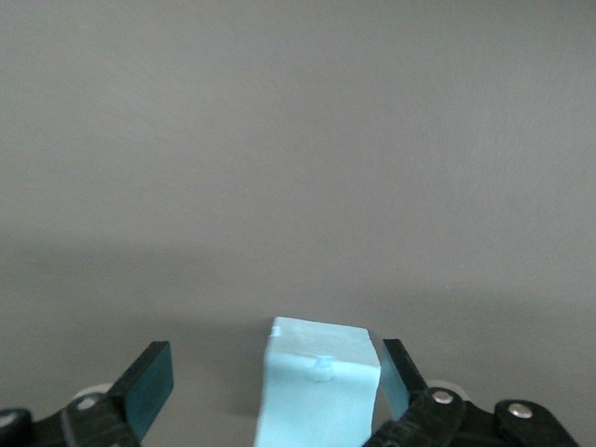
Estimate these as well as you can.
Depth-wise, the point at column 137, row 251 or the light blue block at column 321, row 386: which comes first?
light blue block at column 321, row 386

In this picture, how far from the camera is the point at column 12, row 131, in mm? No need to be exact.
249

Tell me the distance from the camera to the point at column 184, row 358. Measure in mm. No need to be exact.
258

